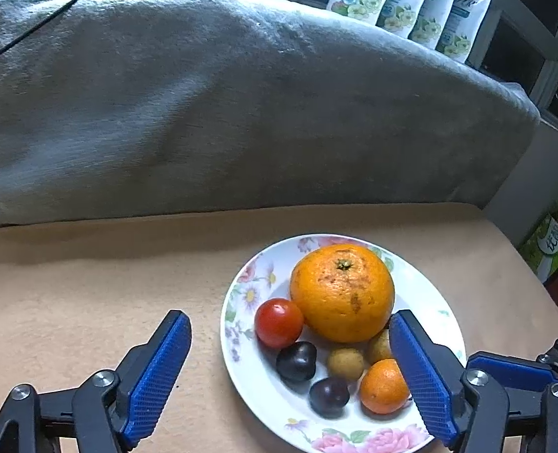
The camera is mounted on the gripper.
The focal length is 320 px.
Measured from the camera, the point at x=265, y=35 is 178 mm away.
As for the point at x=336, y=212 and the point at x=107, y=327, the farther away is the point at x=336, y=212.
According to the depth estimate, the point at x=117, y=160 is 191 mm from the camera.
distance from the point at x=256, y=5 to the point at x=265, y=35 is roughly 25 mm
